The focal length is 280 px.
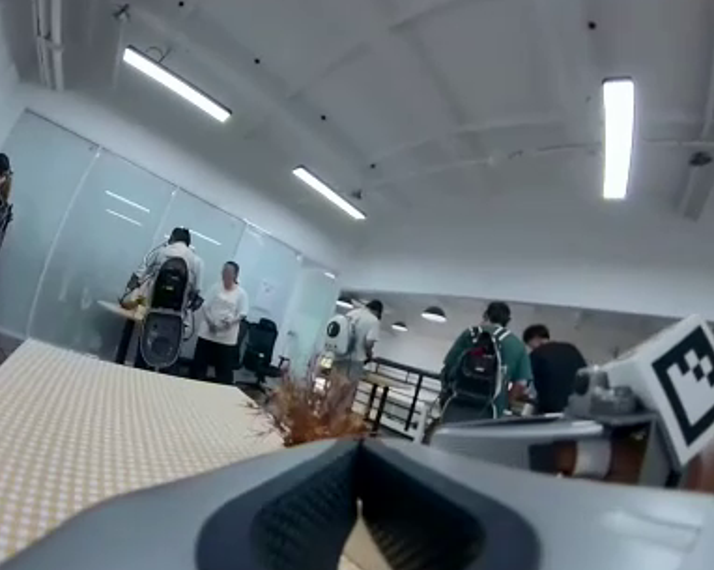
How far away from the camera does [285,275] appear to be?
4399 millimetres

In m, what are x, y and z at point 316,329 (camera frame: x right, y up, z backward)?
(-0.718, -0.803, -4.949)

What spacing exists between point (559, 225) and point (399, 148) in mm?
2303

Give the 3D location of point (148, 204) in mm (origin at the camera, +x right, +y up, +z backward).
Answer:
(-2530, 1007, -2906)

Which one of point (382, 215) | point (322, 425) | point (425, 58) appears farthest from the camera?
point (382, 215)

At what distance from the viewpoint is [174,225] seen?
3162 mm

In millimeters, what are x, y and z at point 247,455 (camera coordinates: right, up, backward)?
(-248, -387, -552)

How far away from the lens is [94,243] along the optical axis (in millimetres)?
2474

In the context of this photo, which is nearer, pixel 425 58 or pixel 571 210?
pixel 425 58

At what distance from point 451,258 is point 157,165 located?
413.4 centimetres

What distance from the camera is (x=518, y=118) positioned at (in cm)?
252.8

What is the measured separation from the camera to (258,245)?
4.049m

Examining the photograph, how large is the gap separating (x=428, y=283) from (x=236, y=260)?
2793 mm

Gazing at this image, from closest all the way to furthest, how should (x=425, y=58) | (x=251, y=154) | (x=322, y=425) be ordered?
(x=322, y=425), (x=425, y=58), (x=251, y=154)

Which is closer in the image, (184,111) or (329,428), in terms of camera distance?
(329,428)

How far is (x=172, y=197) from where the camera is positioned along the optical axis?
3.119 metres

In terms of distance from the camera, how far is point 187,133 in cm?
315.5

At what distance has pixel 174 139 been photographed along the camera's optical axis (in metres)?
3.045

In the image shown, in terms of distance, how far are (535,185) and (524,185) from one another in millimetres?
152

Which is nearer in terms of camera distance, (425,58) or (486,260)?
(425,58)

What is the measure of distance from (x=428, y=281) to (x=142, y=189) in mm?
4006

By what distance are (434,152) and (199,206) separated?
10.465ft

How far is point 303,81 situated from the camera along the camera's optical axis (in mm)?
2833
